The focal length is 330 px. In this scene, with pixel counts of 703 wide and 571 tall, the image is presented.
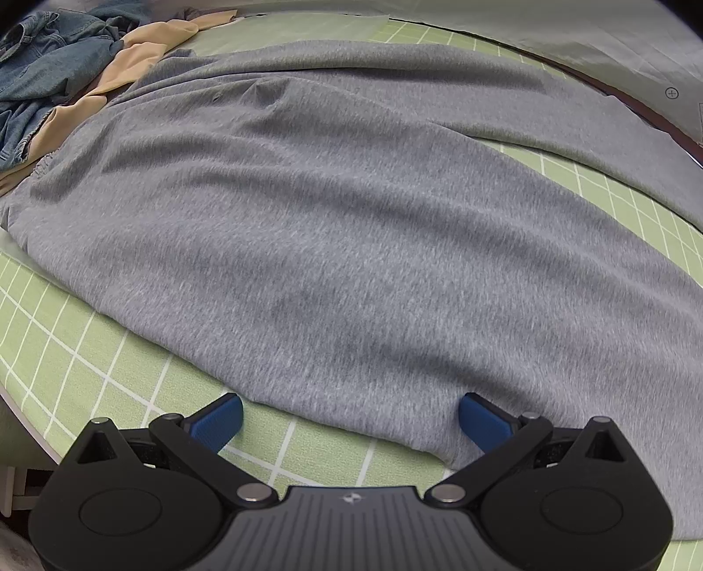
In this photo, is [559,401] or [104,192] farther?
[104,192]

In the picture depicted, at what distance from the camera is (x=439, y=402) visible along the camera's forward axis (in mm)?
149

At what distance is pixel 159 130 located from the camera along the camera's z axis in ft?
0.735

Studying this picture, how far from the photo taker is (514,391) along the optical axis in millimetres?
147

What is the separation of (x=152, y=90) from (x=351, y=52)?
23.0 centimetres

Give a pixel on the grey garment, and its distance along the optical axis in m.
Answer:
(351,246), 0.180 m

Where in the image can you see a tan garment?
[101,83]

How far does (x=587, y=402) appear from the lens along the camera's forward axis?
0.147 m

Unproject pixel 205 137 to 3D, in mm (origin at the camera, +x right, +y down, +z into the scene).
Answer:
(-116, -142, 214)

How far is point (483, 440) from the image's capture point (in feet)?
0.368

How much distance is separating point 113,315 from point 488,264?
0.757 feet

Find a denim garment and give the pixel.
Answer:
(48, 65)

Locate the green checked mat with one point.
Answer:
(66,347)

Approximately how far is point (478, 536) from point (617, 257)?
250 mm

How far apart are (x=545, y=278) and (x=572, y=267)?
27mm

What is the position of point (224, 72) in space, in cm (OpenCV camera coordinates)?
(-13.1, -25.0, 24.8)

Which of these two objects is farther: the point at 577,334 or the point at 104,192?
the point at 104,192

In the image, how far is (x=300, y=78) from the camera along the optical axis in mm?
228

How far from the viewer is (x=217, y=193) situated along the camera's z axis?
0.198 meters

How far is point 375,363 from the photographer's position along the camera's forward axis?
156 mm
